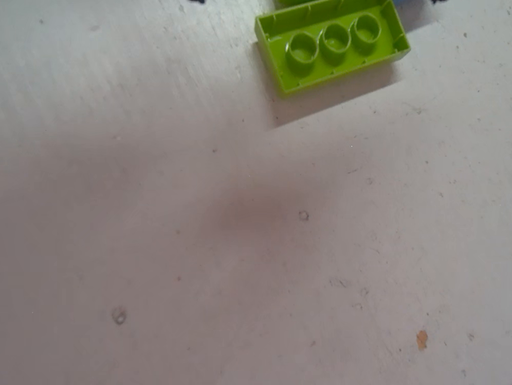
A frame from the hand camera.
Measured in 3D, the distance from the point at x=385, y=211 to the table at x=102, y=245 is 116 mm.
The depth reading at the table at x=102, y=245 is 143 mm.
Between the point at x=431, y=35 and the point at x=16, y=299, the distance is 204 mm.
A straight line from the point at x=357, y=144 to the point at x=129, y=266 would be 105 mm long.
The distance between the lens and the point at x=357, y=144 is 154 mm.
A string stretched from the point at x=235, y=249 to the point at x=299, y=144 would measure 50 mm.
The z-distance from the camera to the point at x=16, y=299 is 139 mm.
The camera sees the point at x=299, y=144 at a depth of 152 mm.
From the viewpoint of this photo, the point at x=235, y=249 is 146 mm away.
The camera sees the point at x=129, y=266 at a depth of 143 mm.
